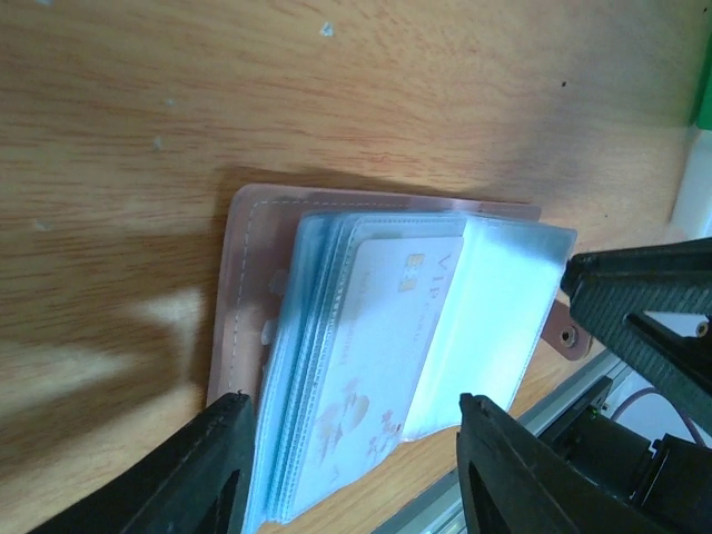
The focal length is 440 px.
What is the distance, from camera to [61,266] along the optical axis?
7.5 centimetres

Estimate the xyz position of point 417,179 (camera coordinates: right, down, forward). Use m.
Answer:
(0.020, -0.026, 0.134)

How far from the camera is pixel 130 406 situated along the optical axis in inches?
3.69

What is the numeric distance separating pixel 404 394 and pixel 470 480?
0.184 ft

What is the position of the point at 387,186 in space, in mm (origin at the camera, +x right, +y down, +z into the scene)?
(10, -22, 126)

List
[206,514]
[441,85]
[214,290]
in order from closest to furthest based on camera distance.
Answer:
[206,514] < [214,290] < [441,85]

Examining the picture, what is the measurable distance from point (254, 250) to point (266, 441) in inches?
1.94

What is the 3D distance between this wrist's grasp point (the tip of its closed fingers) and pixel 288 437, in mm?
26

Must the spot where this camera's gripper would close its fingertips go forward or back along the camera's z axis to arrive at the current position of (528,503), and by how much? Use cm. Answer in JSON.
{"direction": "back", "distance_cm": 3.2}

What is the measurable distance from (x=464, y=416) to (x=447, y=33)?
0.330 feet

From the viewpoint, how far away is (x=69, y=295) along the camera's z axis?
0.077m

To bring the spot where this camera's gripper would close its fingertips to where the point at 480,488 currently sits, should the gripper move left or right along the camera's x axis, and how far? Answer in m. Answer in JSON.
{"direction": "right", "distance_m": 0.025}

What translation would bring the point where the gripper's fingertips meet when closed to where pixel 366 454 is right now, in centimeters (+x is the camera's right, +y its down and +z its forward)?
(0.4, 2.9, 4.7)

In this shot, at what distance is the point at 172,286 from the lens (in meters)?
0.090

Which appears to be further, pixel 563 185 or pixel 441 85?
pixel 563 185

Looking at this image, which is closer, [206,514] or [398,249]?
[206,514]

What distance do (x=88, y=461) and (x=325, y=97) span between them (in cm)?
9.4

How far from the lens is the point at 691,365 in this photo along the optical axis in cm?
13.7

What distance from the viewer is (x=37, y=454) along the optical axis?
8.3cm

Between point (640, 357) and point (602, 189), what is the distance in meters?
0.160

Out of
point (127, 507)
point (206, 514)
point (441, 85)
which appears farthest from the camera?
point (441, 85)

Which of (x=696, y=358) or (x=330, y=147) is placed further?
(x=696, y=358)

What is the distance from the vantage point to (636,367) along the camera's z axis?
0.446ft

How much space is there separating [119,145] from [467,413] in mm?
85

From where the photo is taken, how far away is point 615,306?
0.434 feet

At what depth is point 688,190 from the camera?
40.5cm

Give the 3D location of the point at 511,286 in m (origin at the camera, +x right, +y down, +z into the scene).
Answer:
(0.057, 0.008, 0.156)
